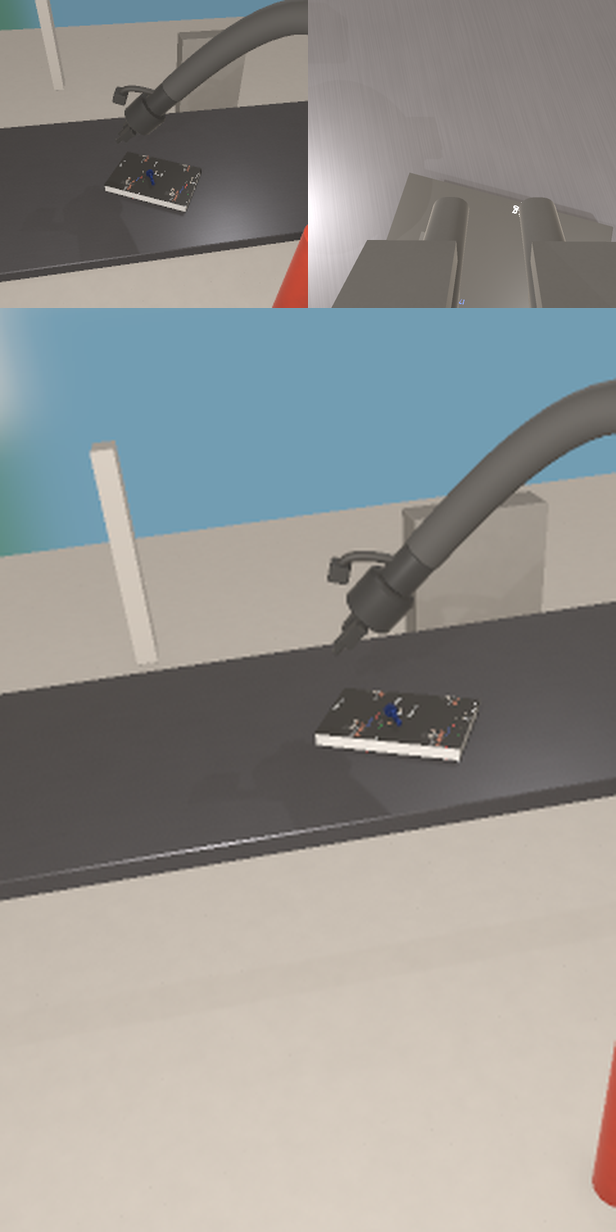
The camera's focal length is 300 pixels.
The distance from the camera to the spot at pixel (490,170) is 23.5 cm.
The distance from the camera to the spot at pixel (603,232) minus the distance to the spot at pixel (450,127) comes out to -5.0 cm.
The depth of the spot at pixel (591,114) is 24.3 cm.
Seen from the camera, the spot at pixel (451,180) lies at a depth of 23.5 cm.
